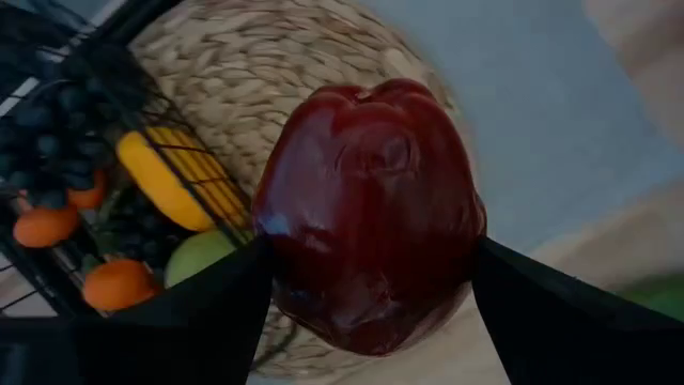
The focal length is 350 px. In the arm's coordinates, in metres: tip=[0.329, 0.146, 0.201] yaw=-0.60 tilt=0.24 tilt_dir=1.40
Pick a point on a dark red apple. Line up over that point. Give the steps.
Dark red apple: at (369, 215)
Going straight down, the gripper lands at: (376, 255)
Error right in the picture ≈ -0.001 m
Error up in the picture ≈ 0.016 m
Picture right, in the arm's axes = (cos(yaw), sin(yaw)) = (cos(-0.60), sin(-0.60)) = (0.825, -0.565)
Picture up, in the arm's axes = (-sin(yaw), cos(yaw)) = (0.565, 0.825)
Move = error right × picture right + error up × picture up = -0.001 × (0.825, -0.565) + 0.016 × (0.565, 0.825) = (0.008, 0.014) m
Goal = tip + move = (0.329, 0.146) + (0.008, 0.014) = (0.337, 0.160) m
Length of the move = √(0.008² + 0.014²) = 0.016 m
Lined up already (within 0.02 m)? 0.016 < 0.02, so yes
